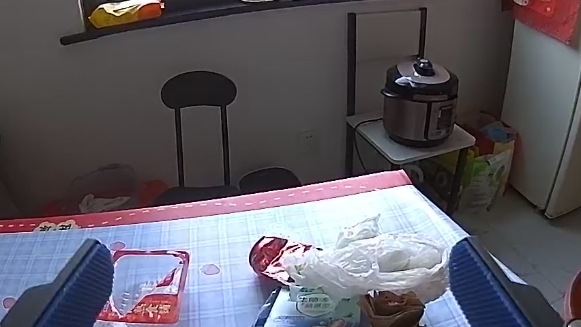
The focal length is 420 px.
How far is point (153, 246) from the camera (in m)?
0.681
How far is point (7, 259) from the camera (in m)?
0.634
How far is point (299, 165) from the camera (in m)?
1.810
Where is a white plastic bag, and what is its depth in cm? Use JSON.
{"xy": [367, 261], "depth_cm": 42.6}
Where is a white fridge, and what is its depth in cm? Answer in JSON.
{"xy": [567, 94], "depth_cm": 143.1}
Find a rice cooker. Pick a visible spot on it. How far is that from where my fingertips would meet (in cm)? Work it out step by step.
Where the fingertips would meet: at (281, 237), depth: about 13.1 cm
Rice cooker: at (419, 91), depth: about 137.0 cm
Forward = object depth - fingertip depth = 137.0 - 13.1 = 123.9 cm
Right of the fingertips: about 46.2 cm
Down from the fingertips: about -15.4 cm
Distance = sqrt(forward^2 + right^2 + down^2) = sqrt(123.9^2 + 46.2^2 + (-15.4)^2) = 133.1 cm
